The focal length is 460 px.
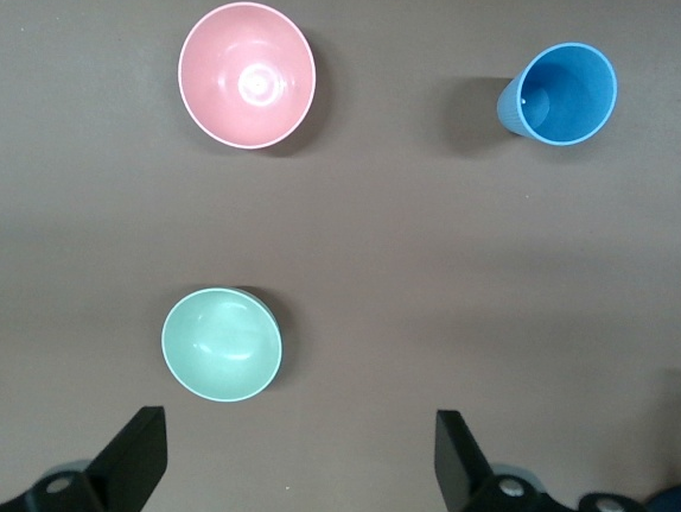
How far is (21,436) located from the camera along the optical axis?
1.983 ft

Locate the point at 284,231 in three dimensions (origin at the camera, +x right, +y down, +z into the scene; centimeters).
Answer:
(-6.5, -2.9, 52.9)

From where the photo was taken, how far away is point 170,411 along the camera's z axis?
1.927 ft

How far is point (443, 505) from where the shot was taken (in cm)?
60.0

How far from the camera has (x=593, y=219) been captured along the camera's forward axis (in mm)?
510

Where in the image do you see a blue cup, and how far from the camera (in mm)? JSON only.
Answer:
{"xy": [564, 94], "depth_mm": 452}

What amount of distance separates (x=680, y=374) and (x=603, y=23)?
0.410 metres

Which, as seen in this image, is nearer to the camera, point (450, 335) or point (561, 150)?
point (561, 150)

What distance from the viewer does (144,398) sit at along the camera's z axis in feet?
1.919

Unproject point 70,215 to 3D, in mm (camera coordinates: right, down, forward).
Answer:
(-319, -48, 535)

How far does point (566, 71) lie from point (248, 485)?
608 mm

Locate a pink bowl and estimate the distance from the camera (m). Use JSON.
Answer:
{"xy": [247, 75], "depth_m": 0.482}

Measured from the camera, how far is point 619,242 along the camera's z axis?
1.689 feet

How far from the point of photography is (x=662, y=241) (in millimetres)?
513

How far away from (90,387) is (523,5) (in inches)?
26.56

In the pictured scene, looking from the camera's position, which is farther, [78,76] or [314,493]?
[314,493]

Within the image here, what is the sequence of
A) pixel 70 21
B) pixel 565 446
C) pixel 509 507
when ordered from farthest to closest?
1. pixel 565 446
2. pixel 70 21
3. pixel 509 507

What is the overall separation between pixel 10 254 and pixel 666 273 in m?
0.772

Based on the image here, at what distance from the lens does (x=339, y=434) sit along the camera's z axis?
58.3 cm
